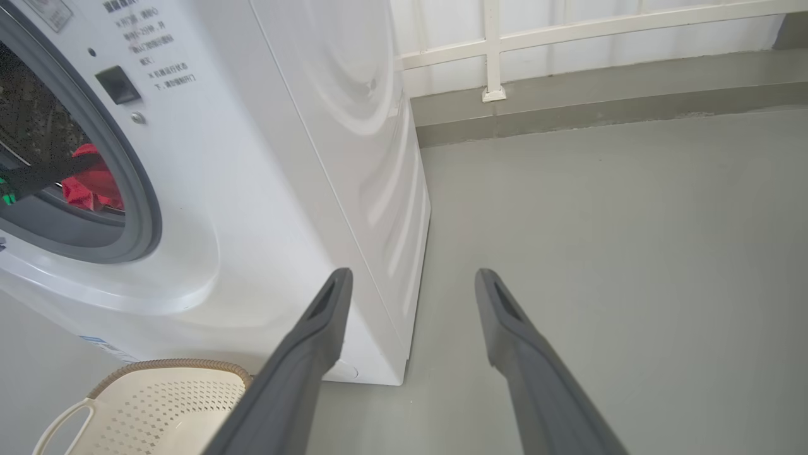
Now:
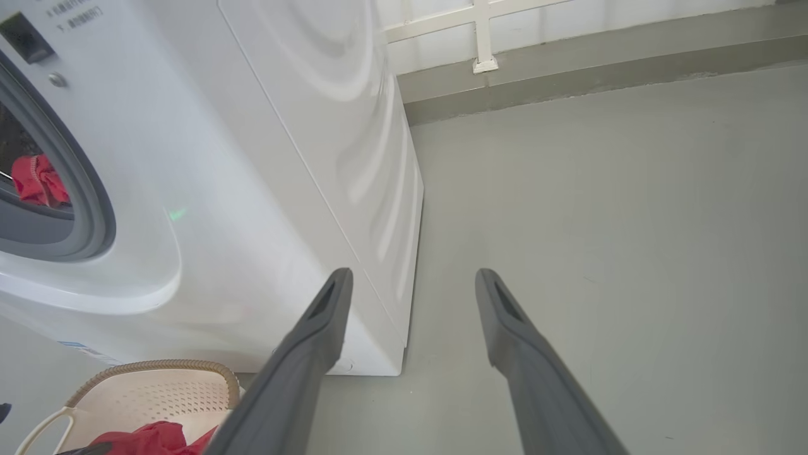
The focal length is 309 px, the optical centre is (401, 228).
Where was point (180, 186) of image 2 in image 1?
[232, 208]
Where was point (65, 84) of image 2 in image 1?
[144, 122]
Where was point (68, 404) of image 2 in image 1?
[90, 396]
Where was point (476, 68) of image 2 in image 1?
[485, 97]
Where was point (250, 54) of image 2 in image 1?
[299, 105]
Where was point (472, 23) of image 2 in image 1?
[483, 55]
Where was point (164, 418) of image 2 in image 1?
[174, 415]
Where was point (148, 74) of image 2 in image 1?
[224, 124]
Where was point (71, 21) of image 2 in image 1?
[167, 82]
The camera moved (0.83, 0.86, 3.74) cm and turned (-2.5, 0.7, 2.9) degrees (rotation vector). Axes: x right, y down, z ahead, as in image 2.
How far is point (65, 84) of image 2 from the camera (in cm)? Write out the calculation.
Match in image 1: (144, 122)
Lens distortion: too large to triangulate
Estimated depth ≈ 16.8 cm
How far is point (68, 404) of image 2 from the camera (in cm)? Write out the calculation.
Match in image 1: (90, 396)
Lens distortion: too large to triangulate
Estimated depth ≈ 37.5 cm
